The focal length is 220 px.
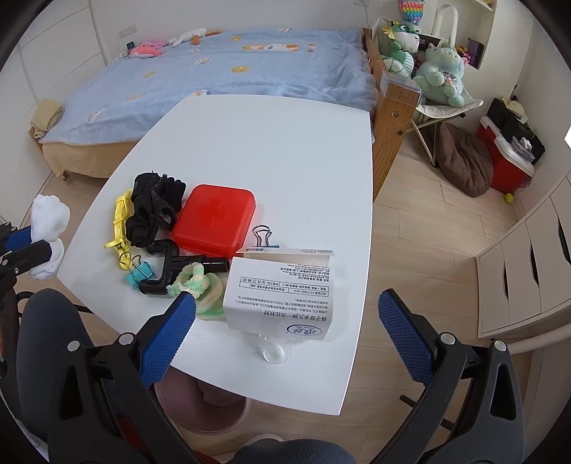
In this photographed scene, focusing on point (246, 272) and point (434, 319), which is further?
point (434, 319)

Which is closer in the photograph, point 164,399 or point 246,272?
point 246,272

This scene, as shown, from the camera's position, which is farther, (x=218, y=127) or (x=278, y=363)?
(x=218, y=127)

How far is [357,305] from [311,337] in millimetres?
48

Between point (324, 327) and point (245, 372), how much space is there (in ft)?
0.227

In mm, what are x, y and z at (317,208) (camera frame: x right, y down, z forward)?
(30, -21, 202)

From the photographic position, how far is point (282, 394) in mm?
124

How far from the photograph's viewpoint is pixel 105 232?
19.0cm

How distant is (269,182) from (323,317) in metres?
0.146

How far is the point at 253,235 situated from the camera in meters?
0.187

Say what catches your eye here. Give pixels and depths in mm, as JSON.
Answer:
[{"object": "white box", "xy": [282, 293], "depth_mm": 123}]

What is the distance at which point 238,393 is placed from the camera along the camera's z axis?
0.406ft

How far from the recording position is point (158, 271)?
16.9 cm

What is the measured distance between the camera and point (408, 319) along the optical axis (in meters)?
0.076

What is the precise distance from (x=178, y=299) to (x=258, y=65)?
0.813m

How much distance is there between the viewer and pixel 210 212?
0.574 feet

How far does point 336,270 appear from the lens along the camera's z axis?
172mm

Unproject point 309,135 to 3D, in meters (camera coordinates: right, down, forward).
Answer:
(0.031, -0.121, 0.259)
